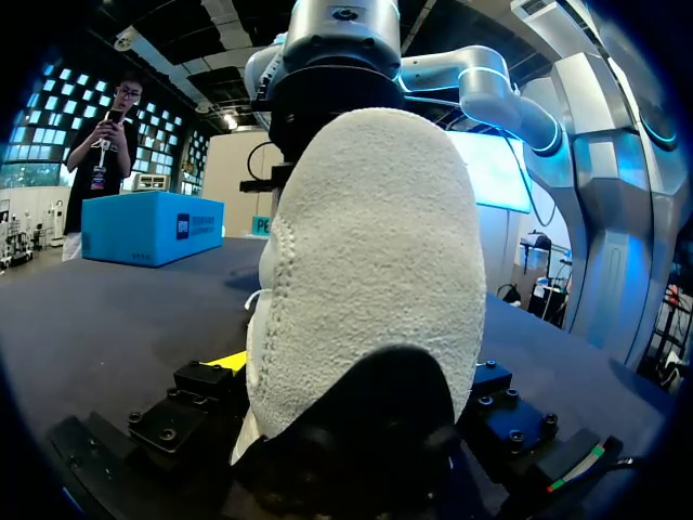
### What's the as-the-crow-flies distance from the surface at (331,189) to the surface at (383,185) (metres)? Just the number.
0.015

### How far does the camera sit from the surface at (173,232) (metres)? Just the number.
0.368

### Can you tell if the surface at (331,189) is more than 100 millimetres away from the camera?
no

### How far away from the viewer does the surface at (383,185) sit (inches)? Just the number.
2.5

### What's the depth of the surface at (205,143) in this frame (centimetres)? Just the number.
486.4

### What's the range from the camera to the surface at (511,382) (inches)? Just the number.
4.9

